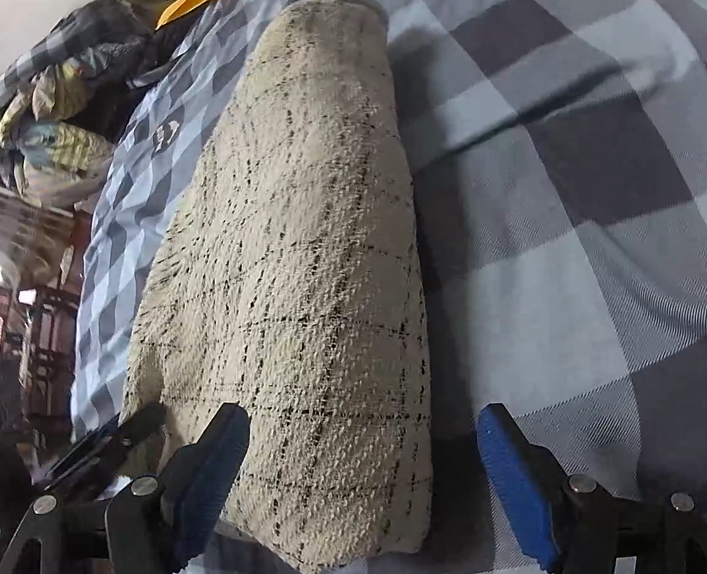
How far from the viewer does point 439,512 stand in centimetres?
13.1

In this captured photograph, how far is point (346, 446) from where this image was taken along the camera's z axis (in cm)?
11.8

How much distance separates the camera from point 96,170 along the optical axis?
121.9 centimetres

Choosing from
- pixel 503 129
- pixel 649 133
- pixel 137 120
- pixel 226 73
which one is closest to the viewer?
pixel 649 133

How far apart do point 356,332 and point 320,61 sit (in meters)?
0.149

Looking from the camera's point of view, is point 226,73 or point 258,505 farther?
point 226,73

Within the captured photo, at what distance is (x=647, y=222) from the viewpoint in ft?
0.360

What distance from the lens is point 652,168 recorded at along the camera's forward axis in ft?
0.368

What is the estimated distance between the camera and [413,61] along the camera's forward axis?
207 mm

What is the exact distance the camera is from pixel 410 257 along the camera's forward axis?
147 mm

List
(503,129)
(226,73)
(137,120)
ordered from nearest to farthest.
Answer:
(503,129), (226,73), (137,120)

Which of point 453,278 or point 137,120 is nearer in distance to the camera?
point 453,278

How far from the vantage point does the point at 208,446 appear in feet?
0.268

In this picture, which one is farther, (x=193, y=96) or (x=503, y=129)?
(x=193, y=96)

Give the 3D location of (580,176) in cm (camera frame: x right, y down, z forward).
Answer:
(9.2, -4.7, 13.0)

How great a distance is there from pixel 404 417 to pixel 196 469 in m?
0.075

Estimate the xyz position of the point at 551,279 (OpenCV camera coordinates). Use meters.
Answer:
(0.073, -0.004, 0.127)

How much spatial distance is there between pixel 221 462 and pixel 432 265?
116mm

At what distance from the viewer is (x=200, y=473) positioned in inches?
2.81

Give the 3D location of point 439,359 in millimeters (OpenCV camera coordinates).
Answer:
(35, 29, 149)

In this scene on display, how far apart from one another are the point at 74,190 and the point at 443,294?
1.661 m

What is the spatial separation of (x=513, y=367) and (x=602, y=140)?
10.4 centimetres

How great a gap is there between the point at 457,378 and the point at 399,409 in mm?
31
